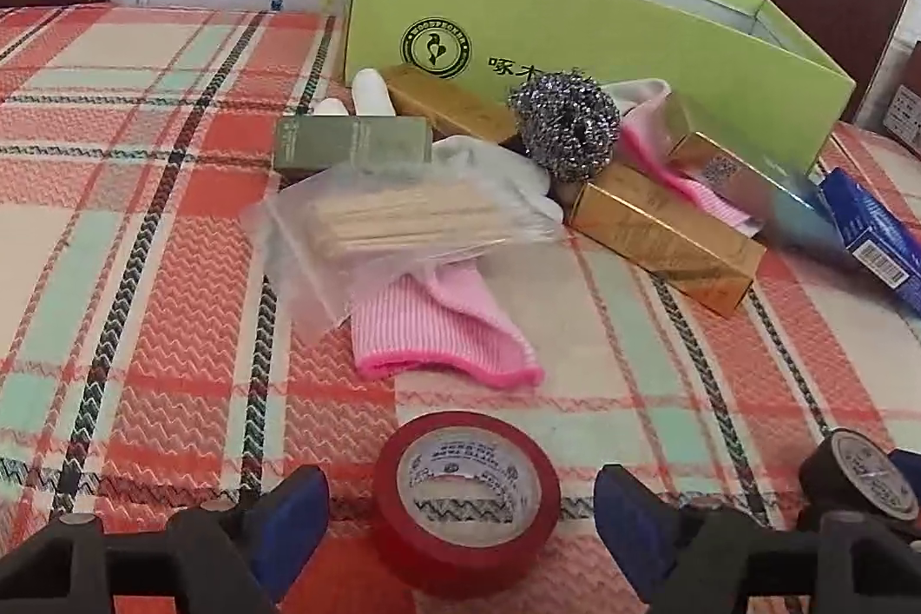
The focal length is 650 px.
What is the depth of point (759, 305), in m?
0.271
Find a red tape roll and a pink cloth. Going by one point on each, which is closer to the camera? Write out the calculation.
Red tape roll: at (429, 462), depth ≈ 17.1 cm
Pink cloth: at (444, 317), depth ≈ 21.0 cm
Comparison: 17.1 < 21.0
Closer to the camera: red tape roll
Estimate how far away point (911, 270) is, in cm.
27.9
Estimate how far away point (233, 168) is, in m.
0.260
